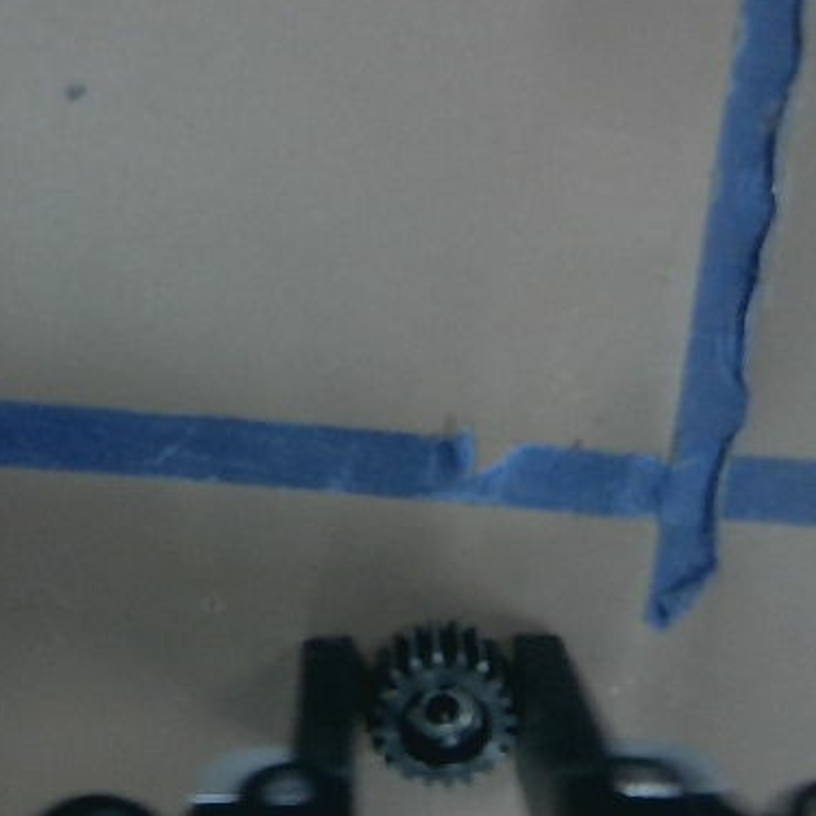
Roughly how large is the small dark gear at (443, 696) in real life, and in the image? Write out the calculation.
Physical size ≈ 2.3 cm
Edge pixels: (443, 625), (443, 782)
Size in pixels = 782 - 625 = 157 px
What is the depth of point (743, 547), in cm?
15.0
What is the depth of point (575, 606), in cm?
15.2
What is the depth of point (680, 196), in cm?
14.0
